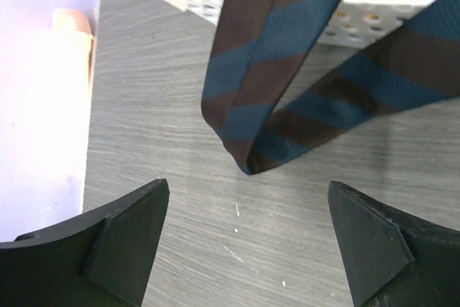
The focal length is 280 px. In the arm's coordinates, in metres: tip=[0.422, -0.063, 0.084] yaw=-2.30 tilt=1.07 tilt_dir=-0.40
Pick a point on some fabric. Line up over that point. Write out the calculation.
Fabric: at (448, 57)
Where the gripper would land: (293, 187)
Gap right in the image: about 0.092 m
Gap up in the image: about 0.045 m
Image right, in the arm's axes = (cos(yaw), sin(yaw)) = (cos(-2.30), sin(-2.30)) = (-0.666, -0.746)
Image up, in the arm's axes = (-sin(yaw), cos(yaw)) = (0.746, -0.666)
Move = gap right * image right + gap up * image up = 0.092 * (-0.666, -0.746) + 0.045 * (0.746, -0.666) = (-0.028, -0.099) m
Target = tip + move = (0.422, -0.063) + (-0.028, -0.099) = (0.394, -0.162) m
Distance to move = sqrt((-0.028)^2 + (-0.099)^2) = 0.103 m
Lined up before moving (within 0.02 m)? 0.103 >= 0.02, so no
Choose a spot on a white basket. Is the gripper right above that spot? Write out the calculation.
White basket: at (364, 20)
Where the gripper would land: (293, 187)
Gap right in the image: about 0.063 m
Gap up in the image: about 0.081 m
Image right, in the arm's axes = (cos(yaw), sin(yaw)) = (cos(-2.30), sin(-2.30)) = (-0.666, -0.746)
Image up, in the arm's axes = (-sin(yaw), cos(yaw)) = (0.746, -0.666)
Move = gap right * image right + gap up * image up = 0.063 * (-0.666, -0.746) + 0.081 * (0.746, -0.666) = (0.018, -0.101) m
Target = tip + move = (0.422, -0.063) + (0.018, -0.101) = (0.440, -0.164) m
Distance to move = sqrt(0.018^2 + (-0.101)^2) = 0.103 m
Lined up (within 0.02 m)? 0.103 >= 0.02, so no
